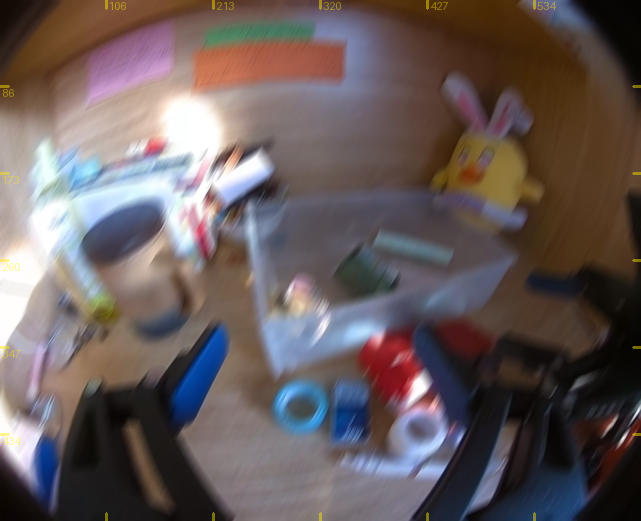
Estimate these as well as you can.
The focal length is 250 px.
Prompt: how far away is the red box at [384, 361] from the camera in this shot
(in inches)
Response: 6.7

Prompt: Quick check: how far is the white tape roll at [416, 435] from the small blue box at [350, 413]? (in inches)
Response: 2.1

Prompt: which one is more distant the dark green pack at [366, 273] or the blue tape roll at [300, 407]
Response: dark green pack

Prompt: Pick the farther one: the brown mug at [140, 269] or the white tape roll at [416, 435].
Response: brown mug

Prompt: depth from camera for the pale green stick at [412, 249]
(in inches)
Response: 12.1

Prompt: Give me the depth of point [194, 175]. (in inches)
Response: 9.0

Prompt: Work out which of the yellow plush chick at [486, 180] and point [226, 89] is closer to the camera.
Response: point [226, 89]

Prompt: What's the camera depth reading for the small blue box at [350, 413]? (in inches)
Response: 6.2

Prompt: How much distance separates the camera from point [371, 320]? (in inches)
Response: 6.8

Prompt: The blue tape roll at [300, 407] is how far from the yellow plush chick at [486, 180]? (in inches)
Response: 14.9

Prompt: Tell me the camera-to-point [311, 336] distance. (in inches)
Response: 6.4

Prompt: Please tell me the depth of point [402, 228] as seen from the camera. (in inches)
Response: 13.4

